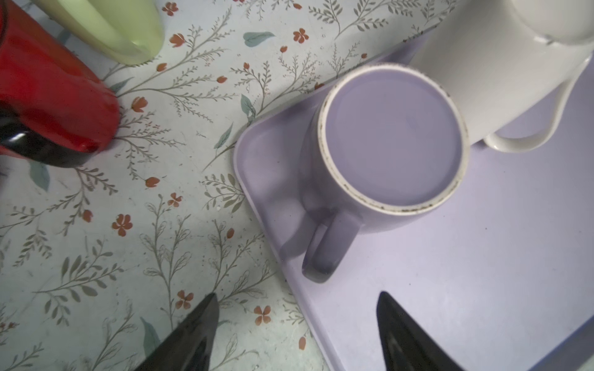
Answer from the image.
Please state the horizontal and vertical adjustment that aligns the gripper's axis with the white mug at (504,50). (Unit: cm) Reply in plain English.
The gripper is lined up with the white mug at (504,50) once it moves 10.3cm right and 9.7cm up.
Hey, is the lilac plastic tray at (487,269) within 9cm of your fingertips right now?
No.
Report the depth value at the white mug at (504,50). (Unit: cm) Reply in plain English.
From where the picture was taken, the white mug at (504,50) is about 10.2cm away.
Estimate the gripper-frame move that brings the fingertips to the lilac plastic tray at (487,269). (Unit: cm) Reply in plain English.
The hand-frame displacement from the fingertips to the lilac plastic tray at (487,269) is 15.7cm right, 4.6cm down and 6.0cm forward.
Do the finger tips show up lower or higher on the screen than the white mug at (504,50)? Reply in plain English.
The finger tips are lower in the picture.
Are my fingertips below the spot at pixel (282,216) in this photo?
Yes.
